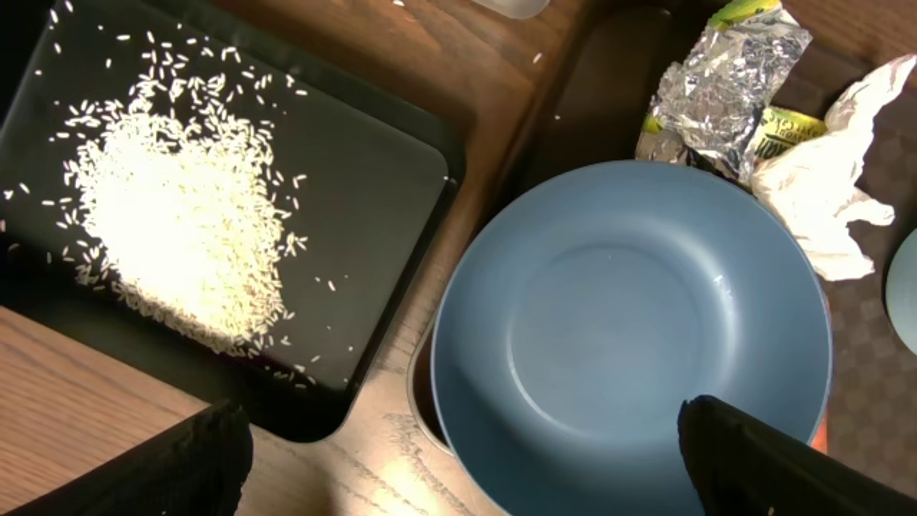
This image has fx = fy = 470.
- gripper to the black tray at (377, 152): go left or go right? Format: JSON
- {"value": "left"}
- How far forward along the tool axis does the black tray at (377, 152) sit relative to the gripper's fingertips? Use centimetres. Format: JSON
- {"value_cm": 20.2}
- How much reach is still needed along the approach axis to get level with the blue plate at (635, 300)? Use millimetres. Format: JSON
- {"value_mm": 167}
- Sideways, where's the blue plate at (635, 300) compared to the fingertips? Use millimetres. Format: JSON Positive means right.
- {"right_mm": 103}
